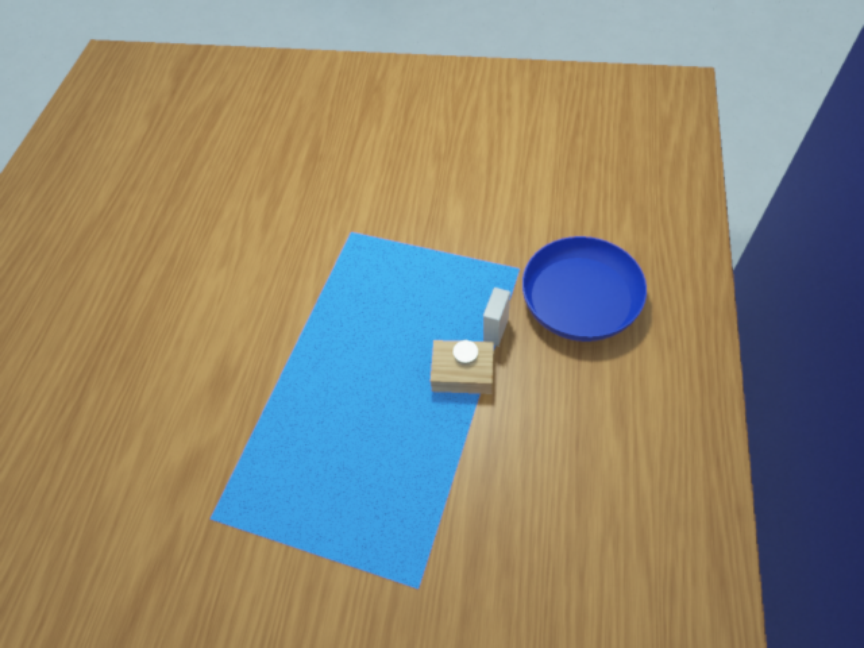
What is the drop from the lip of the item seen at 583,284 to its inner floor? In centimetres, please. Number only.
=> 2.8
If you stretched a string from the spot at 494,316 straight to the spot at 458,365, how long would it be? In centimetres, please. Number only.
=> 7.0
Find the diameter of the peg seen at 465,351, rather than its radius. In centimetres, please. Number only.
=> 2.7
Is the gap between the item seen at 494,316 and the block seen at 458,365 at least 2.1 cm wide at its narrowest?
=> nope
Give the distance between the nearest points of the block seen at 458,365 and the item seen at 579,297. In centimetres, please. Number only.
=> 6.2
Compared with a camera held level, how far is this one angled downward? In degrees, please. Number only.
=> 58
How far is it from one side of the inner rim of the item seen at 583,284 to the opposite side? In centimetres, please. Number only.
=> 14.6
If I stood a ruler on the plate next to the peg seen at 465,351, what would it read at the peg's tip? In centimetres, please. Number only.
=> 1.0
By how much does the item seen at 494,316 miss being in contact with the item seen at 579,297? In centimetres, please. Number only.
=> 2.1
